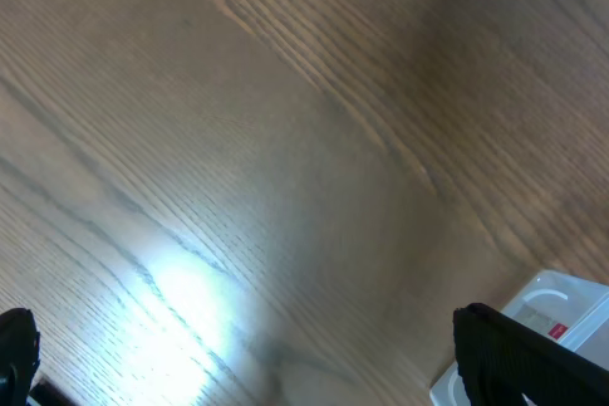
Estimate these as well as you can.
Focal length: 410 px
Prompt: how far is the container seen at (595, 317) off the gripper centerline, left or right? Roughly is fine.
Response: Right: 23 centimetres

Prompt: I need the approach-axis distance from the fingertips to the container seen at (595, 317). Roughly is fine.
Response: Approx. 14 centimetres

